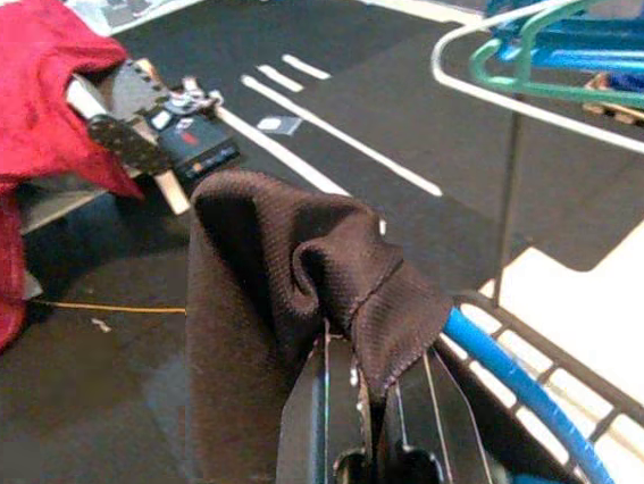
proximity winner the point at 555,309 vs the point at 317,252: The point at 317,252
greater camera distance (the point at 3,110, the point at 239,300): The point at 3,110
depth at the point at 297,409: 7.7 cm
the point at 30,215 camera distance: 105.4 cm
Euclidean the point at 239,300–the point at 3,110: 102.7 cm
